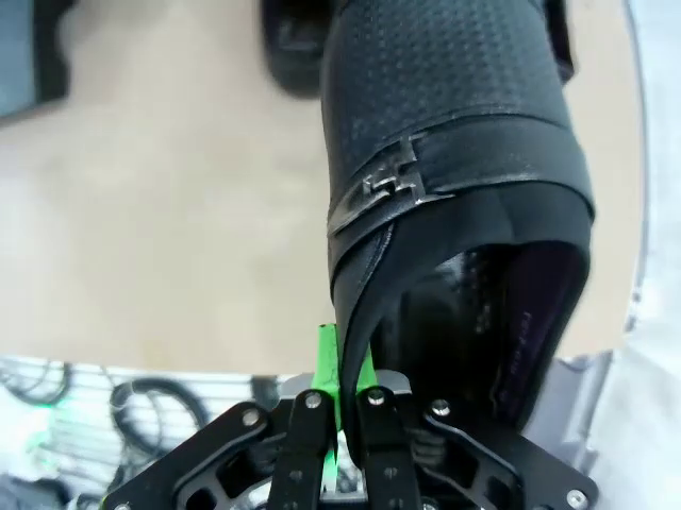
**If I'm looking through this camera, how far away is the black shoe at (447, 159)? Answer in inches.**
3.8

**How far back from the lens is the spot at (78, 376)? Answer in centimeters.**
54.7

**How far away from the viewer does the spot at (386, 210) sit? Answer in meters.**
0.100

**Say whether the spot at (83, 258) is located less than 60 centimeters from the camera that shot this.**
Yep.

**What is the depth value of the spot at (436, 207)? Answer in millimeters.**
94

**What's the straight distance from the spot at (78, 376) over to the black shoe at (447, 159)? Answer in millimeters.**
703

